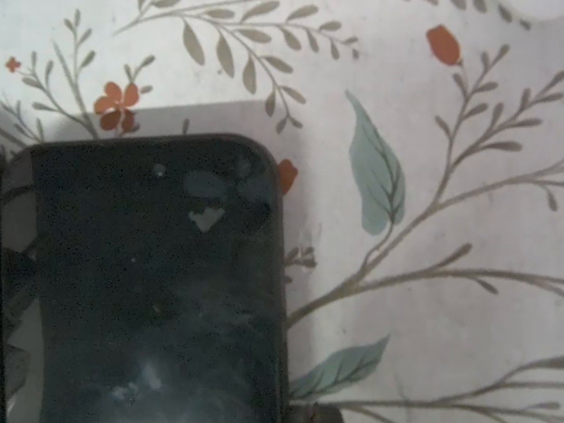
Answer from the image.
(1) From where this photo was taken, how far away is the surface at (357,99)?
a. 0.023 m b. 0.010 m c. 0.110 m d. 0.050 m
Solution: c
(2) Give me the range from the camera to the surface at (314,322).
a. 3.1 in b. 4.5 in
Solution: b
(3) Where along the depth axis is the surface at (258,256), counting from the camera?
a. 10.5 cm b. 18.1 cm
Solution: a
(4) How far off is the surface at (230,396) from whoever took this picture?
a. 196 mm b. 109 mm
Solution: b
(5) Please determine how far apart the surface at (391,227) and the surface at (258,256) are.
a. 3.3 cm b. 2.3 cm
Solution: a
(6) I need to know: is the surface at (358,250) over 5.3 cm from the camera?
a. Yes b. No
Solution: a
